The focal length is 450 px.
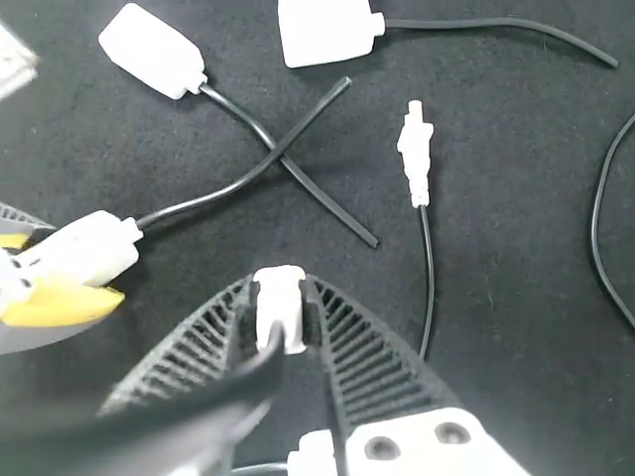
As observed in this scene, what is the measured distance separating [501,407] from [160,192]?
0.197 m

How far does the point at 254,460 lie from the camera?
0.673 feet

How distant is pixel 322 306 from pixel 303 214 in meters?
0.118

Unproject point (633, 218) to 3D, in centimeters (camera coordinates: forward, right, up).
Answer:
(22.0, 15.7, 0.6)

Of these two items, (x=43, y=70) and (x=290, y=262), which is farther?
(x=43, y=70)

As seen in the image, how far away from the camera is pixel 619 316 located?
0.209 meters

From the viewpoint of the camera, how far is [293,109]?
247 millimetres

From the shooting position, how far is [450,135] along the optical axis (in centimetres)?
23.7

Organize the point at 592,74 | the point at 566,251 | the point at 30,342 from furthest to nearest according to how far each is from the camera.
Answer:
the point at 592,74
the point at 566,251
the point at 30,342

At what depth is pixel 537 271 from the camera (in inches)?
8.53

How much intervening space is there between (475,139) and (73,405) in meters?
0.239

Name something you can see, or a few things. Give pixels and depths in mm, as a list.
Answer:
- plug (279, 301): 123 mm

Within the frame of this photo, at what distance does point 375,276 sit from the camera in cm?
22.1

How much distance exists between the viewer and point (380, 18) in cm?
24.3

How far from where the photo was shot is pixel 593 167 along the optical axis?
228 millimetres

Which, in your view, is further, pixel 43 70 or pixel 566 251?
pixel 43 70

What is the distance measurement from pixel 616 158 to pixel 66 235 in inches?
10.69

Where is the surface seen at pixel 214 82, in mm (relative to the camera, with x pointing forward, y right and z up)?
(255, -55, 84)
